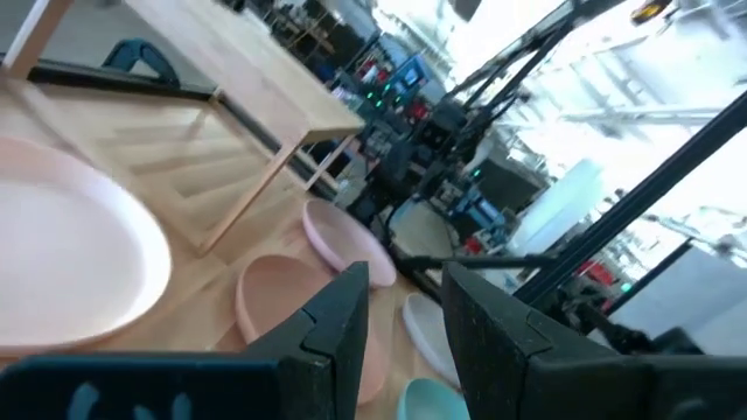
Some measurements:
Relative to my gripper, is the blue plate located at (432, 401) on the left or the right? right
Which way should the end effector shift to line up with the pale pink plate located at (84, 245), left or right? left
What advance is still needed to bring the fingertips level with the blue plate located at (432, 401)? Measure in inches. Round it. Estimated 10 in.
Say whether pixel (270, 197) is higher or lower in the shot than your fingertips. Pixel (270, 197) is higher in the shot.
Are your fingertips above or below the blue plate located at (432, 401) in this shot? The fingertips appear above the blue plate located at (432, 401) in the shot.
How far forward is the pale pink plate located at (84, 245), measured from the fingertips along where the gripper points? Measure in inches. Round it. The pale pink plate located at (84, 245) is 6 in ahead.
